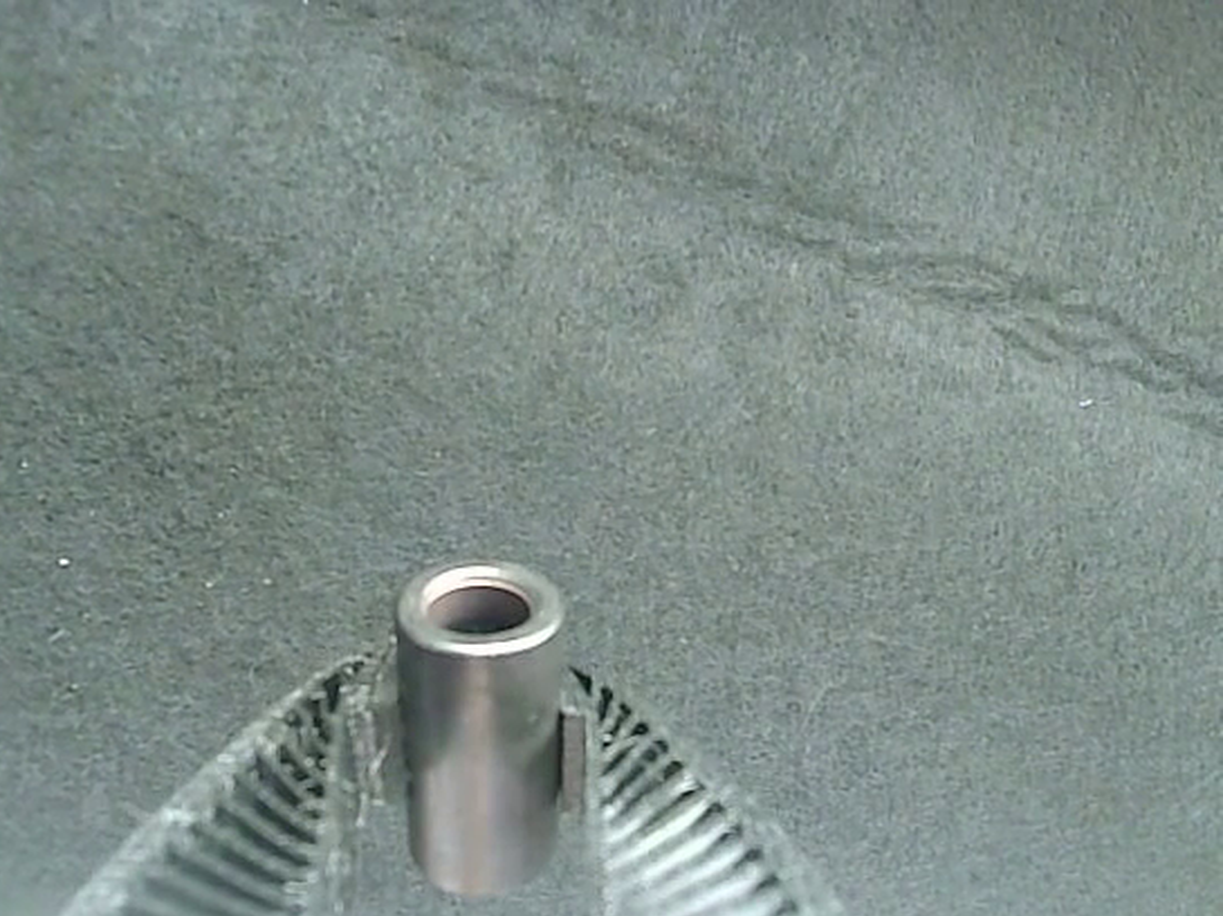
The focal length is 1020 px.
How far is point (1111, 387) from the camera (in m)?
0.223
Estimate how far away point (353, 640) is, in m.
0.175
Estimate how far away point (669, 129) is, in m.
0.196
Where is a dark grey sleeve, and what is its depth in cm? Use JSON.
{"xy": [481, 717], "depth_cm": 11.2}
